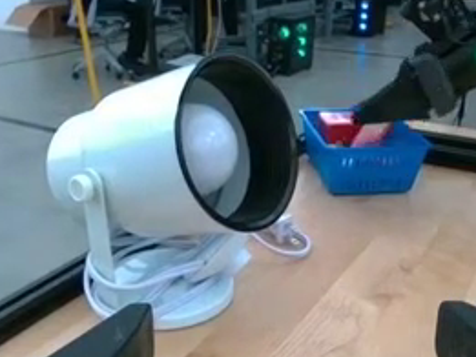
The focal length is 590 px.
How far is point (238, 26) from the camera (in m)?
4.753
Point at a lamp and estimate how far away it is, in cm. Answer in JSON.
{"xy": [174, 159], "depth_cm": 32.2}
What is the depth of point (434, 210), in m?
0.599
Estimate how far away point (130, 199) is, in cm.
35.5
